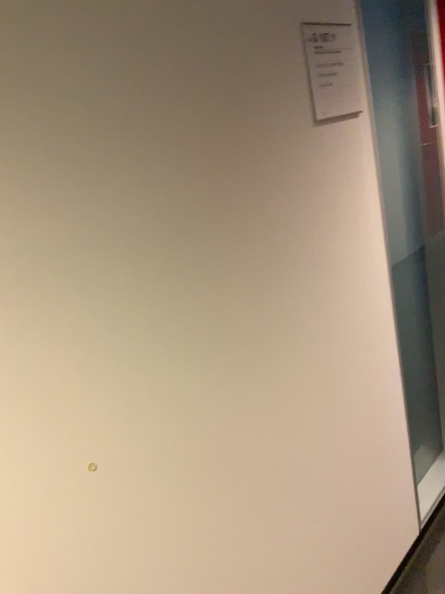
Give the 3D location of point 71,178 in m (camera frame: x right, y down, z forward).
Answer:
(-0.22, -0.17, 0.74)

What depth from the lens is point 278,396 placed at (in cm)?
112

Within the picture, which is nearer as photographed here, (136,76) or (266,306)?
(136,76)

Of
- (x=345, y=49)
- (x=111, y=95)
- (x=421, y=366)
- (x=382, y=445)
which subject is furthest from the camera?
(x=421, y=366)

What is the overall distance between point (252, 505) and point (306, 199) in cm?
70

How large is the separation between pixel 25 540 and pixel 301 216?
0.84 metres

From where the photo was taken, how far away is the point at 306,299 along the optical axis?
1.18m

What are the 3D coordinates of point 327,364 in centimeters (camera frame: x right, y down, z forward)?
(27, 19, 126)

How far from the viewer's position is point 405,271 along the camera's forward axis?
187cm

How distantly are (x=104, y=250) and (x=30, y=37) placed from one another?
0.32 m

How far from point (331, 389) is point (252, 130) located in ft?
2.25

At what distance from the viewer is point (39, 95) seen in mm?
698

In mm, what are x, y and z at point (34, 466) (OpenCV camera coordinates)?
(-272, 256, 719)

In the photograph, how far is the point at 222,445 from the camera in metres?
1.00

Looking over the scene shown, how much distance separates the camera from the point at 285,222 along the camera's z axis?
3.64ft

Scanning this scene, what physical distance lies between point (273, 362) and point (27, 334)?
57 cm

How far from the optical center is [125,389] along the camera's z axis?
32.5 inches

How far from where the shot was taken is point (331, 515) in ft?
4.34

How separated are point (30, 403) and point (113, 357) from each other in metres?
0.15

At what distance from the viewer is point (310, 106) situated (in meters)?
1.16

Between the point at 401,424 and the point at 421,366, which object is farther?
the point at 421,366

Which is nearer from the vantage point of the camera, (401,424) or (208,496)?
(208,496)

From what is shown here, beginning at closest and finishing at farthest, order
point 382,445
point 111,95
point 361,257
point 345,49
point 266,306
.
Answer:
point 111,95, point 266,306, point 345,49, point 361,257, point 382,445
